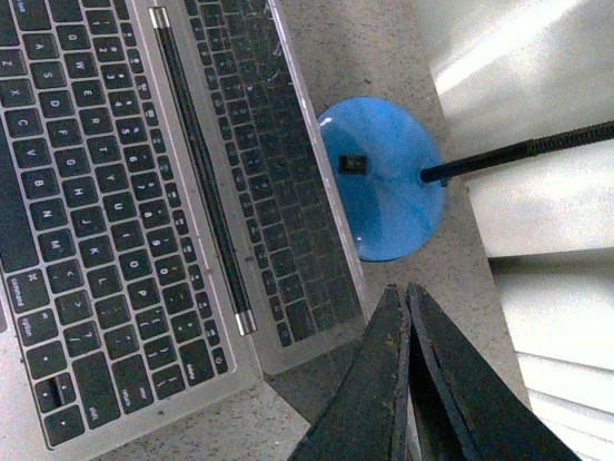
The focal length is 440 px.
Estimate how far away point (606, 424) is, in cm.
35.3
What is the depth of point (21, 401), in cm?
24.0
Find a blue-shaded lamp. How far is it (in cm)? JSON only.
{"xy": [379, 148], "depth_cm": 36.3}
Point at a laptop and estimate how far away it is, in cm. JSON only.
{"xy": [179, 261], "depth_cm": 29.0}
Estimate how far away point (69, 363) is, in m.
0.253
